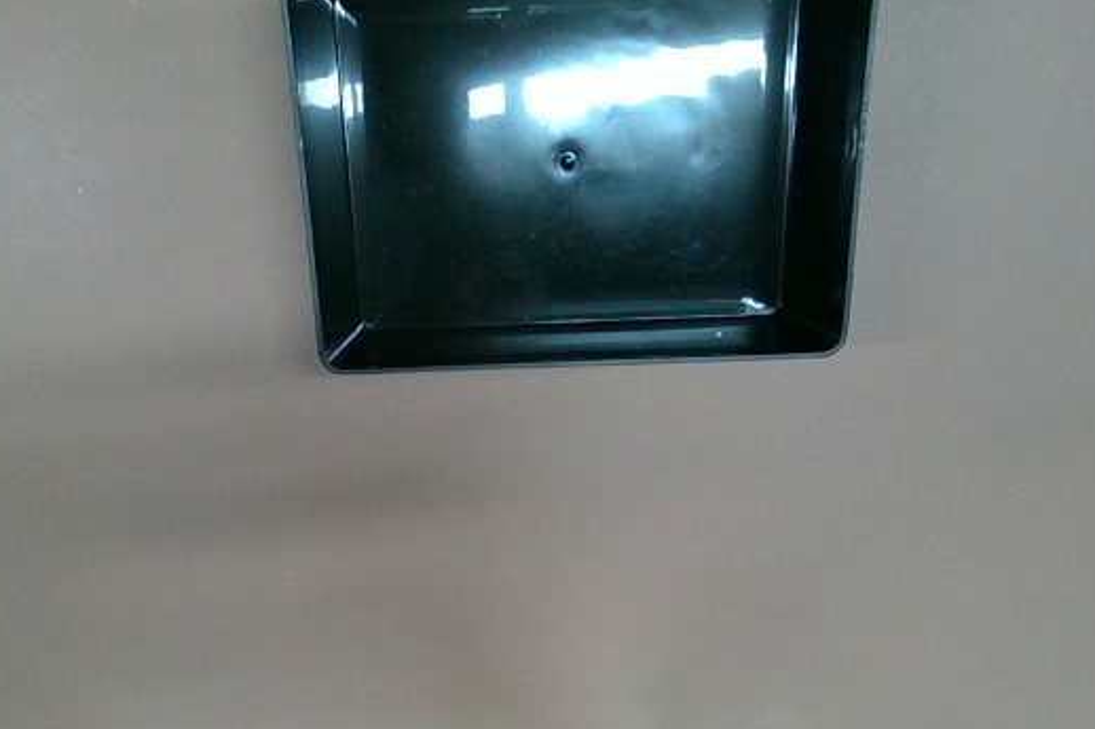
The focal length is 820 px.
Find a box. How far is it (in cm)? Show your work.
Position in the image: (825, 170)
Endpoints: (301, 166), (859, 166)
Size in the image = 859 - 301 = 558 px
True size ≈ 33.6 cm
Depth = focal length * true size / size in the image = 820 * 33.6 / 558 = 49.4 cm
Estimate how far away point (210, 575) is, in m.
0.679
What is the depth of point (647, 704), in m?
0.702
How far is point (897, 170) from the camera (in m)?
0.555
